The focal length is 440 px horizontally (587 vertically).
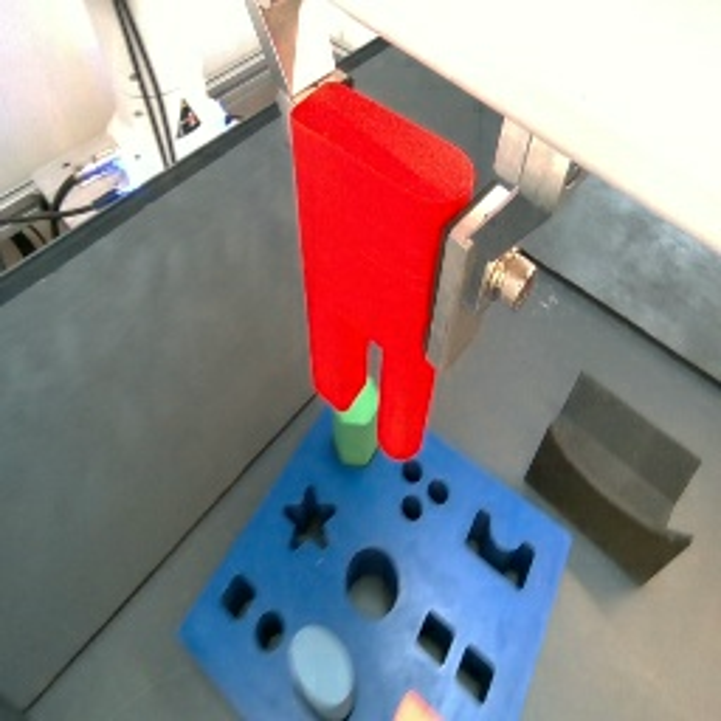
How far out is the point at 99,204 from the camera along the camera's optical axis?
57.3cm

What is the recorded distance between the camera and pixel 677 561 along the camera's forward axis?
402mm

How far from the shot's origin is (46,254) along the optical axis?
39.0 centimetres

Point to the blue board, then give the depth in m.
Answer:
[260, 587], 0.346 m

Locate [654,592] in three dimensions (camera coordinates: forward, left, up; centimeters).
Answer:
(38.9, -27.0, -15.3)

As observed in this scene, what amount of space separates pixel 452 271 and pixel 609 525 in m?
0.362

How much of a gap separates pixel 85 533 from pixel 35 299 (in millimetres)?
149

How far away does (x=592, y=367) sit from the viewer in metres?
0.510

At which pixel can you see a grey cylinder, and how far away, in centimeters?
(319,671), 27.2 centimeters

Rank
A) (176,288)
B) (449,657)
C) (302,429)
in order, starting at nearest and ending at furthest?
(449,657)
(176,288)
(302,429)

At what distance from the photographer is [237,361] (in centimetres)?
43.9

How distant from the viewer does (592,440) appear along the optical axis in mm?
456

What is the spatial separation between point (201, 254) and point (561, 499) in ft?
1.260

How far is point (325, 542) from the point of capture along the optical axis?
1.211ft

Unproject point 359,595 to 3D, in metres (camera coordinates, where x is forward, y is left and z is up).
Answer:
(0.385, -0.006, -0.152)

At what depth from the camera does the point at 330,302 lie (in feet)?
0.514

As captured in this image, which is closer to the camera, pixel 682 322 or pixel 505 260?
pixel 505 260

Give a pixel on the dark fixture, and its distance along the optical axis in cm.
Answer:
[621, 466], 44.2 cm

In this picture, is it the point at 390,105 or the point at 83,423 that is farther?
the point at 390,105

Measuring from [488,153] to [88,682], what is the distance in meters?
0.640

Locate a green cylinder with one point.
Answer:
[353, 429]
